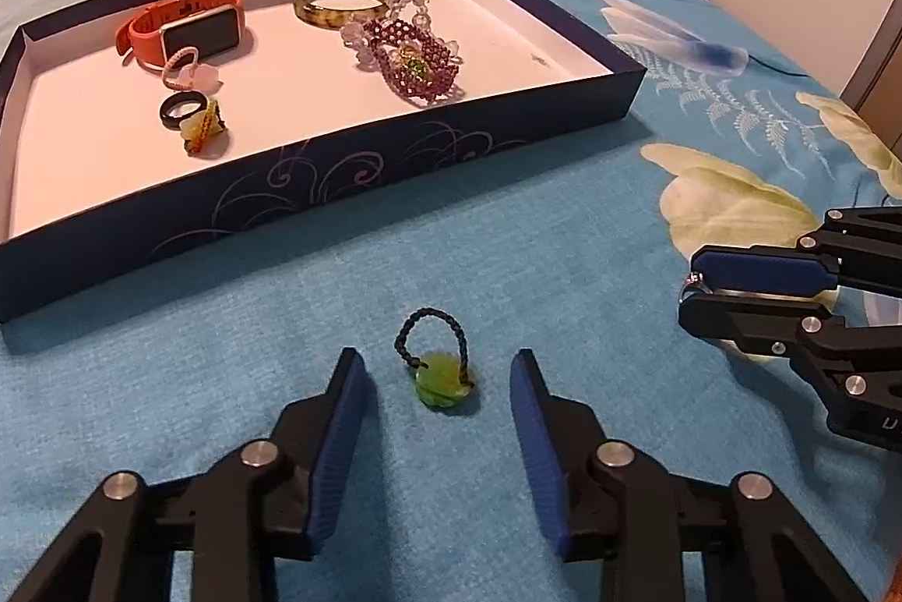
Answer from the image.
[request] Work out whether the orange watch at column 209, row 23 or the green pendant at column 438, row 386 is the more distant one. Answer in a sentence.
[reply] When the orange watch at column 209, row 23 and the green pendant at column 438, row 386 are compared by camera distance, the farther is the orange watch.
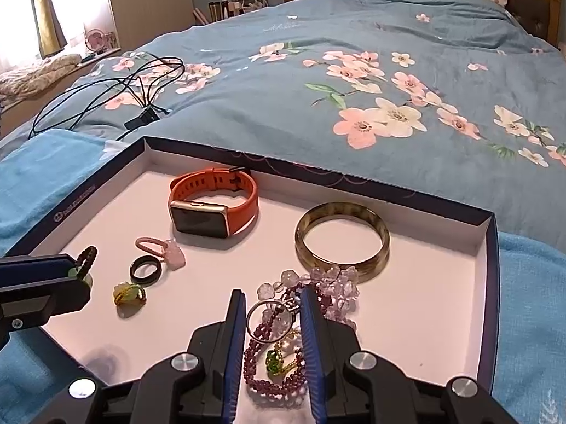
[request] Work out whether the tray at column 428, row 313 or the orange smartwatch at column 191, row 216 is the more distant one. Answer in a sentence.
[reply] When the tray at column 428, row 313 and the orange smartwatch at column 191, row 216 are compared by camera distance, the farther is the orange smartwatch.
